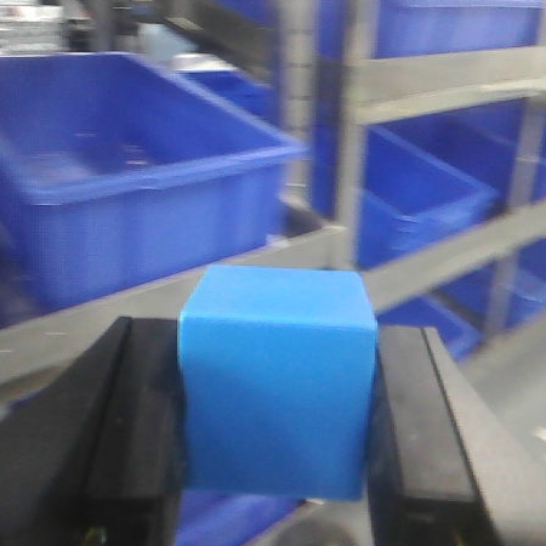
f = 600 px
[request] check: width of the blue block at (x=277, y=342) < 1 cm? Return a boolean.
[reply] False
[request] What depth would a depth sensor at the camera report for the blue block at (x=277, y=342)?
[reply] 9.8 cm.
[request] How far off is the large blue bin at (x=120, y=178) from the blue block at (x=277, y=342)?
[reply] 55.7 cm
